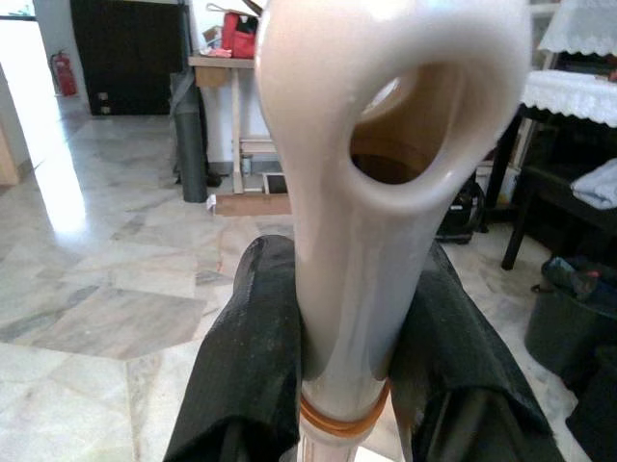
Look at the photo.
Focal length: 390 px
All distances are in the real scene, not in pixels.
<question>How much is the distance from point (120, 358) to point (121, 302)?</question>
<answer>25.4 centimeters</answer>
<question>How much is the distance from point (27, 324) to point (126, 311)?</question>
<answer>27.4 centimeters</answer>
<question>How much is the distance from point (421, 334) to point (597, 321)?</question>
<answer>119.8 centimeters</answer>
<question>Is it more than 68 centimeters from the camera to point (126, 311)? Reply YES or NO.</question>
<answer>YES</answer>
